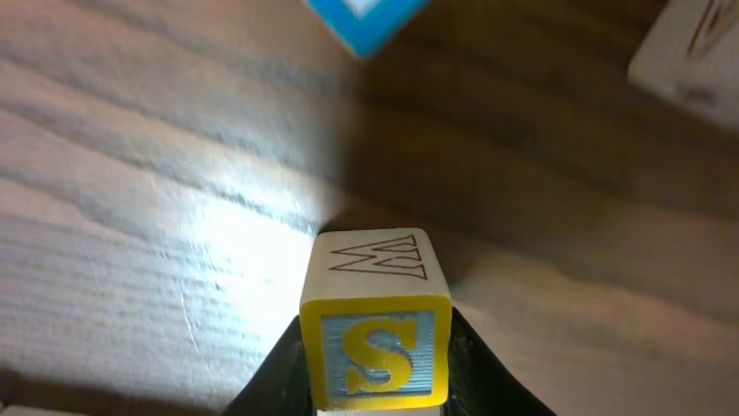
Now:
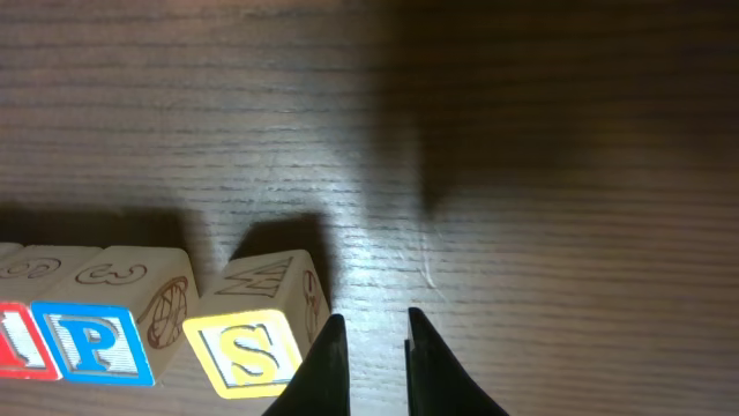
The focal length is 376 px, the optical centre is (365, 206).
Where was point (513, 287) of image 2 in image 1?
out of view
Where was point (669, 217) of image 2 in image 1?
out of view
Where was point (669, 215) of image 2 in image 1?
out of view
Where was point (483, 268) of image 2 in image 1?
out of view
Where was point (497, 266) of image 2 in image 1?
out of view
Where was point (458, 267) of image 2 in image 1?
out of view
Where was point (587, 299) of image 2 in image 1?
out of view
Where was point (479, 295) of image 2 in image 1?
out of view
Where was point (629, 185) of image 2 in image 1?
out of view
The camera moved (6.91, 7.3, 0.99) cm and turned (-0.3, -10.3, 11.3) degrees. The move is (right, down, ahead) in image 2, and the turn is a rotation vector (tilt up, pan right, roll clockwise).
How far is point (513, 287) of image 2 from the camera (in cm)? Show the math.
Same point in image 1: out of view, so can't triangulate
Depth by eye ≈ 12.0 cm
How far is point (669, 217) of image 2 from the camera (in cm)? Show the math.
Same point in image 1: out of view, so can't triangulate
Depth by eye ≈ 10.6 cm
